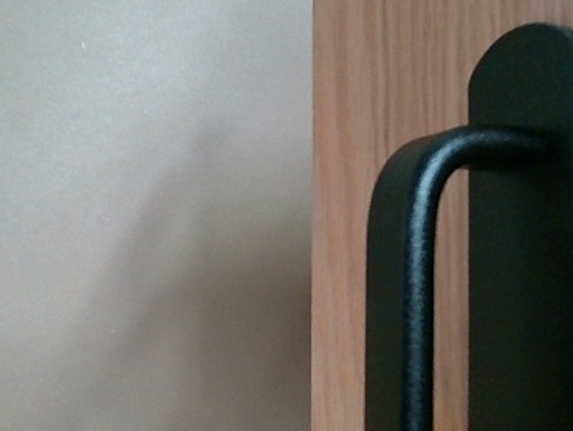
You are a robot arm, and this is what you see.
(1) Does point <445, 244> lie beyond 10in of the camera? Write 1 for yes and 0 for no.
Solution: 0
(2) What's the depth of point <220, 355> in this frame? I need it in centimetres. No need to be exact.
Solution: about 36cm
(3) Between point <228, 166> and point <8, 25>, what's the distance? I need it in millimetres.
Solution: about 145mm
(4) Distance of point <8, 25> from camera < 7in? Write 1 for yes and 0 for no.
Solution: 0
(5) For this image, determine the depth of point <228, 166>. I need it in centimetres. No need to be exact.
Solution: about 37cm
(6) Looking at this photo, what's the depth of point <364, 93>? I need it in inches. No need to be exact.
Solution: about 7in
